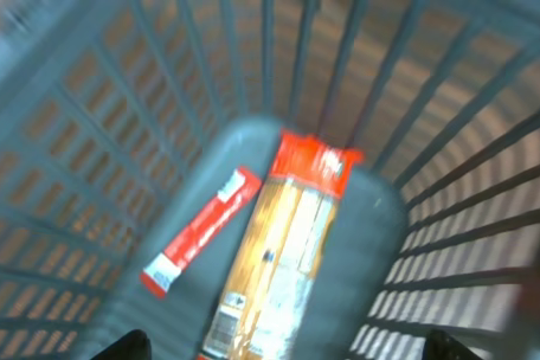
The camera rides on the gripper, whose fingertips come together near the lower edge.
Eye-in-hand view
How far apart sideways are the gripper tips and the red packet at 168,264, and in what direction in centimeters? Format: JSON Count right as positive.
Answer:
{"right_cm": -11.2}
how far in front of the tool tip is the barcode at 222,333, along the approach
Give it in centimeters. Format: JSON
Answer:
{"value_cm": 20.5}
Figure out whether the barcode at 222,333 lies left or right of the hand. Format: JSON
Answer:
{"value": "left"}
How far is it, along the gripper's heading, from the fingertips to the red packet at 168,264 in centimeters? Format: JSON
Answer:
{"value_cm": 25.5}
